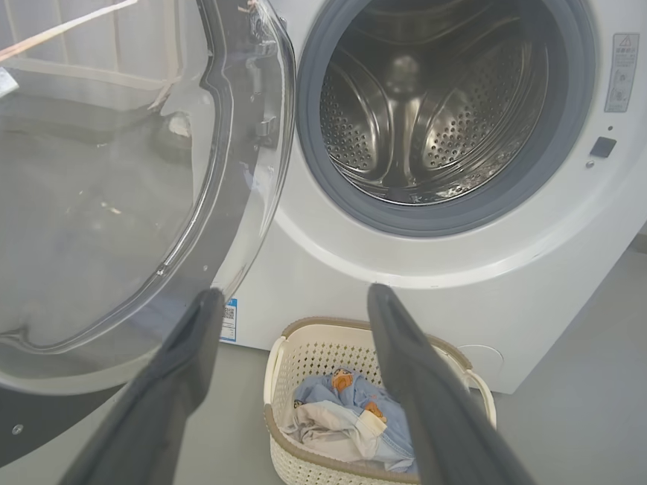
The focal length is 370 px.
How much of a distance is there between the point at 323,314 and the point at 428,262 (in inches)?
6.96

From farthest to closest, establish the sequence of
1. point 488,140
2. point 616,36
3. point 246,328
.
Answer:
point 246,328 > point 488,140 > point 616,36

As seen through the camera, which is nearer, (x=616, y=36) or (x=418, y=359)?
(x=418, y=359)

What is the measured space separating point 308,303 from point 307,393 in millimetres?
139

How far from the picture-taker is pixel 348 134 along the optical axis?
45.1 centimetres

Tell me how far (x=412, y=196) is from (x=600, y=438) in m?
0.537

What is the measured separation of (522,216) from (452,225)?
8.5cm

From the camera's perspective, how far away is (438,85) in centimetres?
44.7

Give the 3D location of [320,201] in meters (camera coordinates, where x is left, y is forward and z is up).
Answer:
(0.005, 0.487, 0.054)

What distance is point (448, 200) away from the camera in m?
0.496

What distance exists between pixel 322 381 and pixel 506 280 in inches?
11.98

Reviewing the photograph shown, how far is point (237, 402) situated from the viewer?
573mm

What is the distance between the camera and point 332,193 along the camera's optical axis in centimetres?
47.9

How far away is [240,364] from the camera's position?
629 millimetres

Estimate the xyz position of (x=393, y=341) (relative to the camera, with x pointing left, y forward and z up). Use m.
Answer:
(-0.016, 0.087, -0.023)

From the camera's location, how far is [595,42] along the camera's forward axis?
0.361 m

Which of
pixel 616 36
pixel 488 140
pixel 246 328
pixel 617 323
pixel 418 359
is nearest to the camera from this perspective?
pixel 418 359

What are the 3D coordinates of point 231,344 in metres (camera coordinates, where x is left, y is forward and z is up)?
(0.164, 0.654, -0.182)

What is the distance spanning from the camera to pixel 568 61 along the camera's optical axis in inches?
14.58

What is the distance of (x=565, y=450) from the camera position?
1.980ft

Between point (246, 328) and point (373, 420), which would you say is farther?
point (246, 328)
